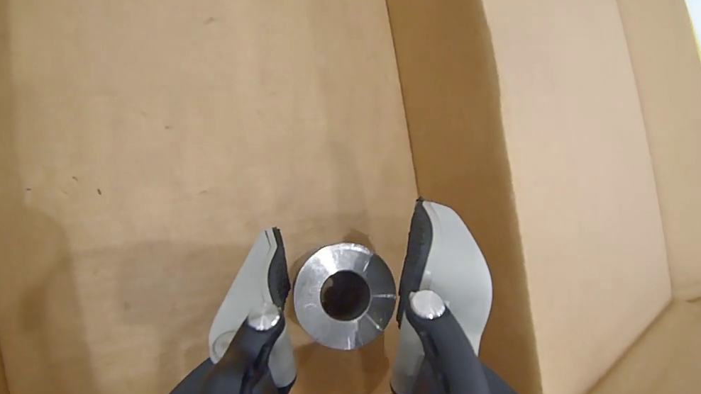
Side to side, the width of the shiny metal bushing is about 0.036 metres.
